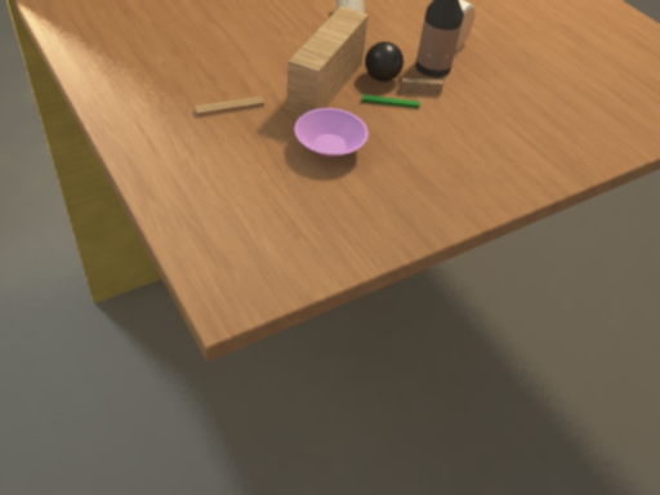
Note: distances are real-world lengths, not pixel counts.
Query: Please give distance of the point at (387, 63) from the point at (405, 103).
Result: about 2.8 inches
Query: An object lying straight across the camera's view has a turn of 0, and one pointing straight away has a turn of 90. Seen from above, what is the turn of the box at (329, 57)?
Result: about 65 degrees
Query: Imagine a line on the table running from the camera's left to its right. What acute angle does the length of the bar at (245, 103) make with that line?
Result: about 21 degrees
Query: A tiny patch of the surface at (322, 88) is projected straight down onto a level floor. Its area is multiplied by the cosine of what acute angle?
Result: about 90 degrees
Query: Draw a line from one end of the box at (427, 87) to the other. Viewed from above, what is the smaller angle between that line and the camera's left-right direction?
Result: about 1 degree
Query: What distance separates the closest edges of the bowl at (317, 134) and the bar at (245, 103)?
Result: about 3.5 inches
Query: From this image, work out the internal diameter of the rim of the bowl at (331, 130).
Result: about 4.0 inches
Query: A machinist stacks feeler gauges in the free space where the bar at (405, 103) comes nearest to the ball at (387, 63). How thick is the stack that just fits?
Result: about 1.4 inches
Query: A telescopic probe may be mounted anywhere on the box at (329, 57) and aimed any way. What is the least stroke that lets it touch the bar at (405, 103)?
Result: about 1.6 inches
